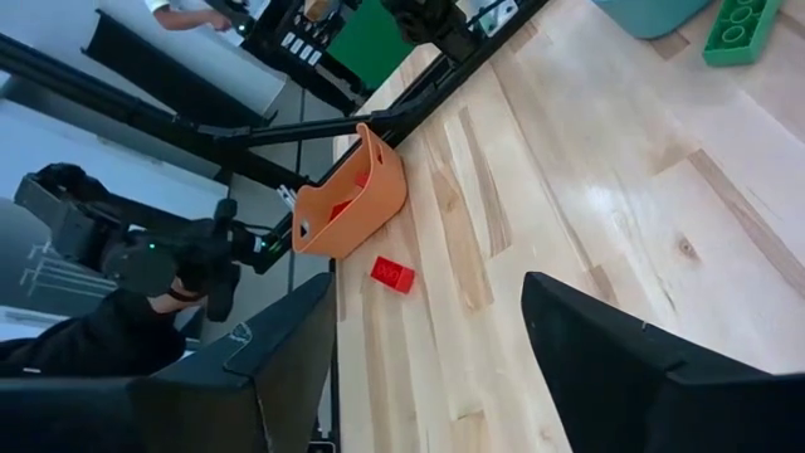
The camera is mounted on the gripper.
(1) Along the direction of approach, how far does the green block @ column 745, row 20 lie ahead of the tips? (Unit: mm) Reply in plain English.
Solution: Looks like 245 millimetres.
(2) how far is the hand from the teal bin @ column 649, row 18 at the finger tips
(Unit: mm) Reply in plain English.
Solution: 376 millimetres.
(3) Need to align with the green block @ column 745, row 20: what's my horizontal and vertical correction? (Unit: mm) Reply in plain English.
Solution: Move the gripper 250 millimetres right and 91 millimetres up.
